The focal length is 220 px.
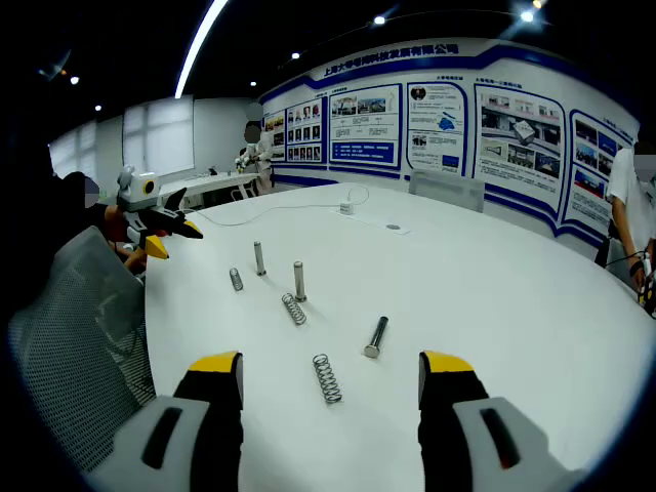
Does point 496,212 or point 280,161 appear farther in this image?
point 280,161

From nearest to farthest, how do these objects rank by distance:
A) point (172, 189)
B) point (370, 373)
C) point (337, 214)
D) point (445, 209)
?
1. point (370, 373)
2. point (337, 214)
3. point (445, 209)
4. point (172, 189)

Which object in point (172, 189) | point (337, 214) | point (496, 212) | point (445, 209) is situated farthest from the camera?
point (172, 189)

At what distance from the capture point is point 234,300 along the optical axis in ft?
0.94

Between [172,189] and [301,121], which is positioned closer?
[172,189]

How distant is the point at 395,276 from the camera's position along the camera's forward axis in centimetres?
35.5

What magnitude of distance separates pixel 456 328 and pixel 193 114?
5043mm

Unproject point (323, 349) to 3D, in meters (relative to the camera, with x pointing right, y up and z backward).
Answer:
(-0.010, -0.104, -0.219)

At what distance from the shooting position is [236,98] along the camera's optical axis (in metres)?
3.50

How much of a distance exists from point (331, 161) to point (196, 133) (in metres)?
2.99

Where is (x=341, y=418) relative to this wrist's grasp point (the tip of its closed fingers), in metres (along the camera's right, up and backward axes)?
(0.004, -0.079, -0.019)

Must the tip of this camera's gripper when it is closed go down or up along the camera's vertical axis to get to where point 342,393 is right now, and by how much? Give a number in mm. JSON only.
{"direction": "down", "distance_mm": 67}

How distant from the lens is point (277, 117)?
3569 millimetres

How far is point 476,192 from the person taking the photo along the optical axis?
941 mm

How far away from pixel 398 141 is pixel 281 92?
2734 millimetres

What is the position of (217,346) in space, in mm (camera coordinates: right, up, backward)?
(-132, -108, -207)

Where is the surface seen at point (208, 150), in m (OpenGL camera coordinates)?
(-2.587, 2.161, -3.618)

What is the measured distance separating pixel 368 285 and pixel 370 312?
63mm

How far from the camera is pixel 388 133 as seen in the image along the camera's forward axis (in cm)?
218.4

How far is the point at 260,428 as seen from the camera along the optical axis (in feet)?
0.42

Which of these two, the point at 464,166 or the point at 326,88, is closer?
the point at 464,166

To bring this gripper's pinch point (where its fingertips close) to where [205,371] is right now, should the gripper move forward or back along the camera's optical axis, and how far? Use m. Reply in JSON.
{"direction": "back", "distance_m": 0.053}

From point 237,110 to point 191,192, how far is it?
3224 mm

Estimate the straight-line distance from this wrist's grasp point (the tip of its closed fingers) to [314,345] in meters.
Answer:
0.11

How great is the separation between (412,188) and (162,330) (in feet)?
3.99

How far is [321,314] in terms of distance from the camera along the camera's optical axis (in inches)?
10.69

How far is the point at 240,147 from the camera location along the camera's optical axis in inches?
159.98
